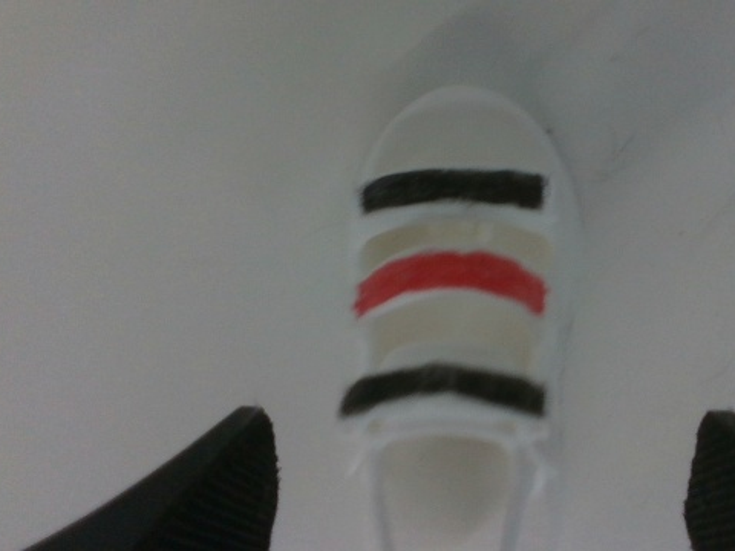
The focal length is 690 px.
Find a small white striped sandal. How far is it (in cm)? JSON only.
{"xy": [464, 224], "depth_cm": 15.6}
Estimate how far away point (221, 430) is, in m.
0.105
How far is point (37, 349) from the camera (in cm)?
18.5
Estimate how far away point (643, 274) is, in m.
0.171
